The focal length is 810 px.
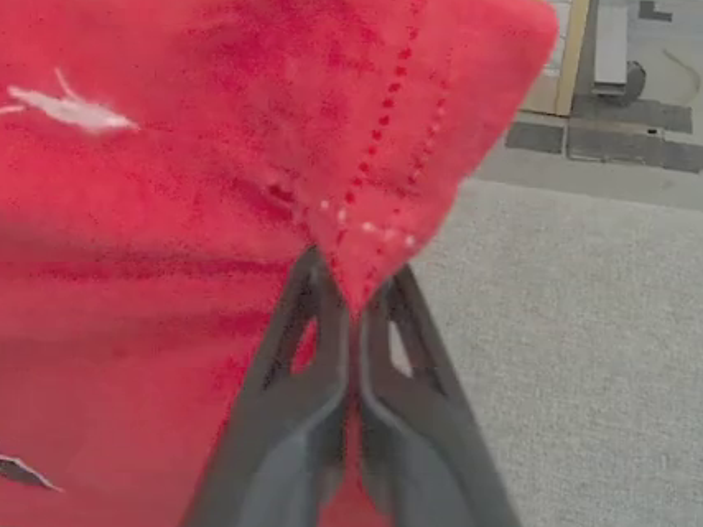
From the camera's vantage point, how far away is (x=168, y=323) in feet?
0.459

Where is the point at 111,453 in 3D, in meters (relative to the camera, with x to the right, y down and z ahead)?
(-0.049, 0.039, 0.168)

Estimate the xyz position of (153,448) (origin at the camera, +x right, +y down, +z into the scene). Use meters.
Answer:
(-0.039, 0.036, 0.162)

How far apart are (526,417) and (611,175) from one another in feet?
2.073

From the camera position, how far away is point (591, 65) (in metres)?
1.040

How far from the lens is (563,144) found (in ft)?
3.379

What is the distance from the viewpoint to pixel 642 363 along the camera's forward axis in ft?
1.473

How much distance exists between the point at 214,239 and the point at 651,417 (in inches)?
14.32

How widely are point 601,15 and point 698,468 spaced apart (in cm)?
79.9

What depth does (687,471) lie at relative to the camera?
16.20 inches

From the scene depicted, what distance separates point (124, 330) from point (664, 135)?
3.203 feet

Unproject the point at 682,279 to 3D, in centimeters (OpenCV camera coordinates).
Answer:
(19.5, 0.8, 48.8)

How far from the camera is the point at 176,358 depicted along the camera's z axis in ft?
0.477

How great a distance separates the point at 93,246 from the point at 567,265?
1.337 feet

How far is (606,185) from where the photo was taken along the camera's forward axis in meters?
0.973

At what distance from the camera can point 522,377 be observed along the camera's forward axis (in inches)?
17.56

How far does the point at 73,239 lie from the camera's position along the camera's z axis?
127 mm
